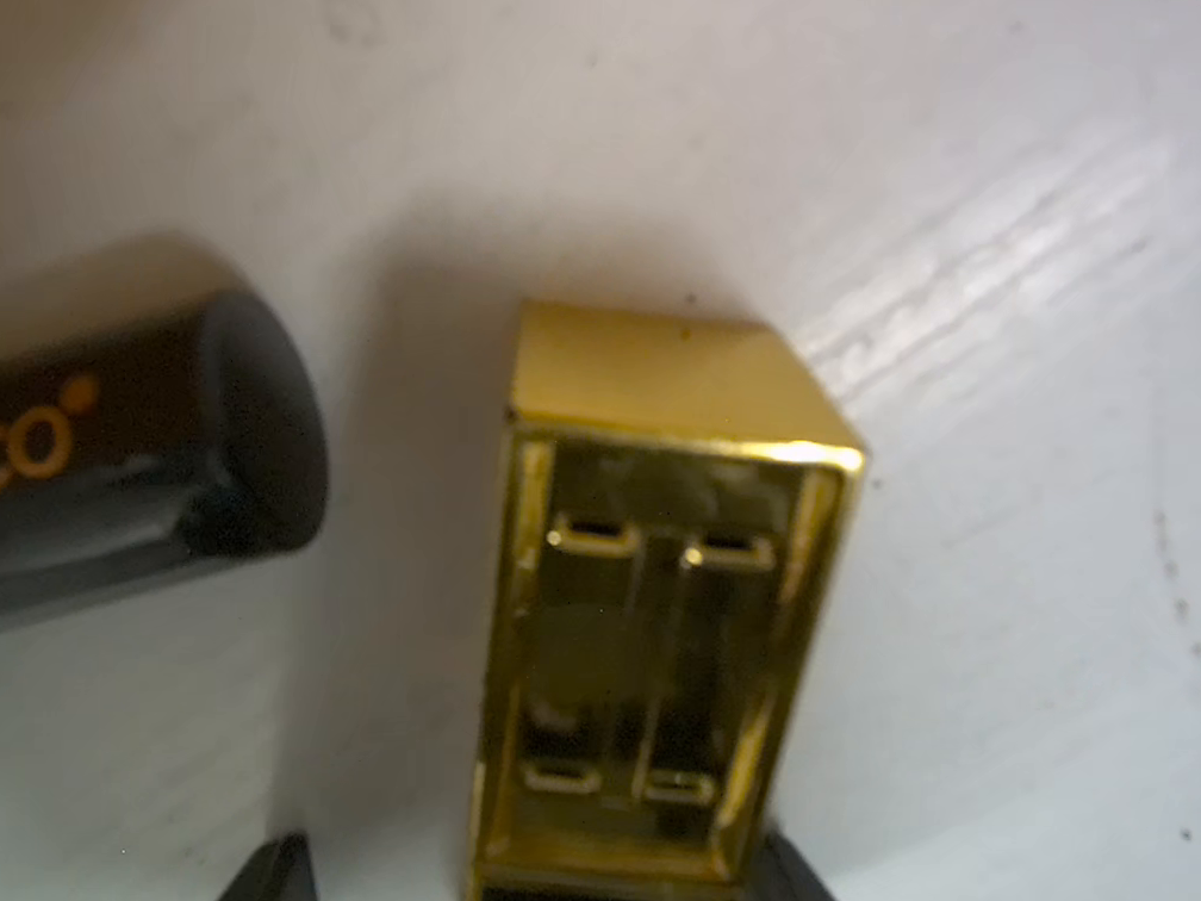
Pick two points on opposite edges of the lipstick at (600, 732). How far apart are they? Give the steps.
Physical size ~ 2.4 cm
Opposite edges: (481, 721), (781, 750)
Apparent size = sqrt((781 - 481)**2 + (750 - 721)**2) = 301 px
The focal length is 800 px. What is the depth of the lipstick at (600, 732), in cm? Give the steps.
Distance = focal length * physical size / apparent size = 800 * 2.4 / 301 = 6.4 cm
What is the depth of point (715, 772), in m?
0.067
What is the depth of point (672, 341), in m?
0.064
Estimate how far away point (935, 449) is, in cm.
7.2
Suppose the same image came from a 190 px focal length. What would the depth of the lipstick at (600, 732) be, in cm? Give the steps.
Distance = focal length * physical size / apparent size = 190 * 2.4 / 301 = 1.5 cm
